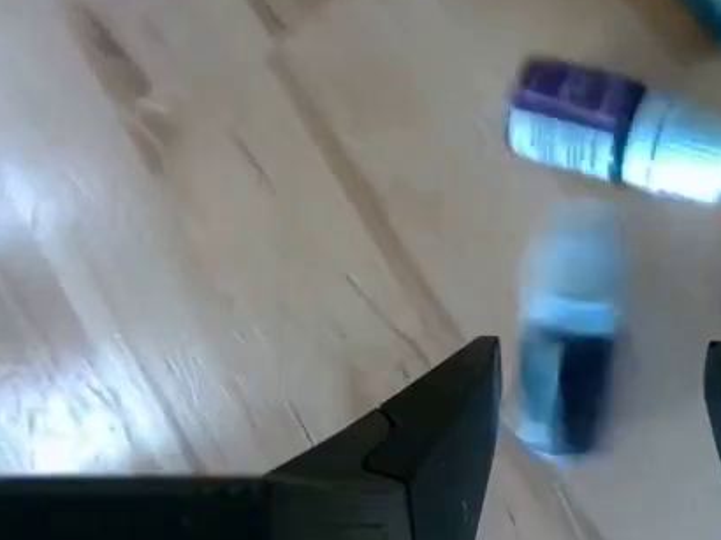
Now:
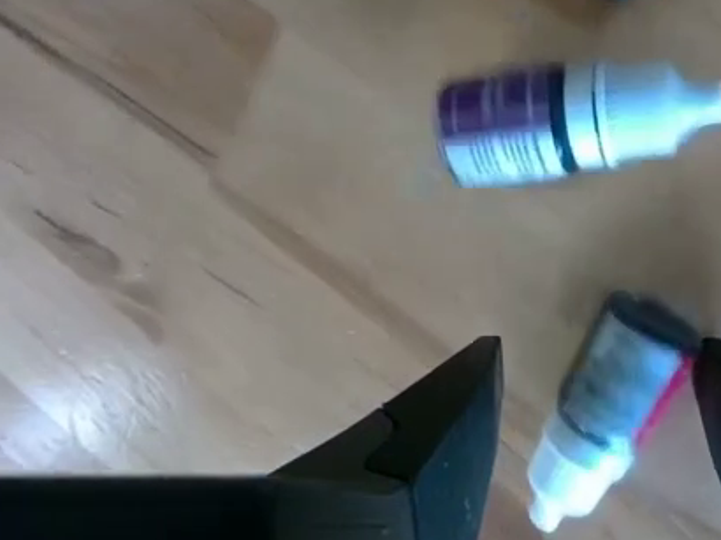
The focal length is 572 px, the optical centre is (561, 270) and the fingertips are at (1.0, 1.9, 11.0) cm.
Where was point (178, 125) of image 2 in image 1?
out of view
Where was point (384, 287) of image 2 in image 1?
[396, 215]
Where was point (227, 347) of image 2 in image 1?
[220, 208]
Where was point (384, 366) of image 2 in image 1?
[375, 294]
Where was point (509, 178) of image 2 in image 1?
[556, 160]
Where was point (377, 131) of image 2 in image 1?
[451, 75]
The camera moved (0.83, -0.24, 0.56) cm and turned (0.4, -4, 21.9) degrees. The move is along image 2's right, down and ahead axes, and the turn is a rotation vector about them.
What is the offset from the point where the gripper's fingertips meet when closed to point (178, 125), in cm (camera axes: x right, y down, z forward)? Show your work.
Match in image 1: out of view, so can't triangulate
Depth ≈ 12.3 cm
Right of the camera ≈ -8.4 cm
Down from the camera ≈ -3.2 cm
From the fingertips = (right, down, depth) − fingertips = (-8.4, -3.2, 12.3) − (1.0, 1.9, 11.0) = (-9.4, -5.1, 1.3) cm
Between the fingers? no
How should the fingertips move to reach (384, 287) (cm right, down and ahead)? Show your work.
Match in image 1: (396, 215)
Lens distortion: small
With the camera's turn undone = (396, 215) rotated by (-0.4, 4, -21.9) degrees = (430, 277)
Shift in x = 430 − 384 = 46 px
Pixels from centre = 430 − 561 = -131 px
Depth = (focal length × move right − pixels from centre × move ahead) ÷ shift = (572 × 0.83 − (-131) × 0.56) ÷ 46 = (474.76 − (-73.36)) ÷ 46 = 548.12 ÷ 46 = 11.9 cm
Right of the camera = (x − centre x) × depth ÷ focal length = (384 − 561) × 11.9 ÷ 572 = -3.7 cm
Down from the camera = (y − centre y) × depth ÷ focal length = (287 − 270) × 11.9 ÷ 572 = 0.4 cm
From the fingertips = (right, down, depth) − fingertips = (-3.7, 0.4, 11.9) − (1.0, 1.9, 11.0) = (-4.7, -1.5, 0.9) cm
Between the fingers? maybe
